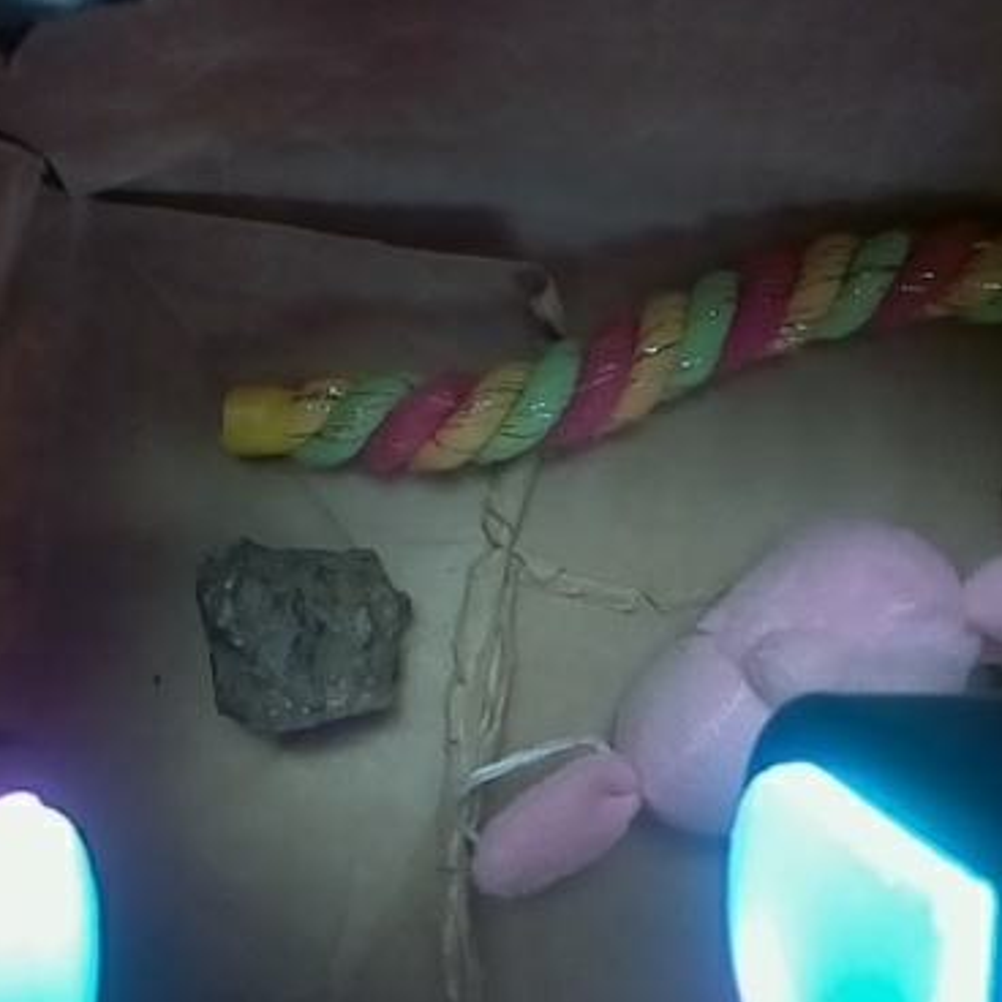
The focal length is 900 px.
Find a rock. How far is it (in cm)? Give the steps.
Position in the image: (300, 622)
Edge pixels: (211, 646), (410, 611)
Size in the image = sqrt((410 - 211)^2 + (646 - 611)^2) = 202 px
Real size ≈ 3.4 cm
Depth = focal length * real size / size in the image = 900 * 3.4 / 202 = 15.1 cm
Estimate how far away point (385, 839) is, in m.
0.16
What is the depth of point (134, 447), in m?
0.17
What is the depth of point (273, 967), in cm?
16.1
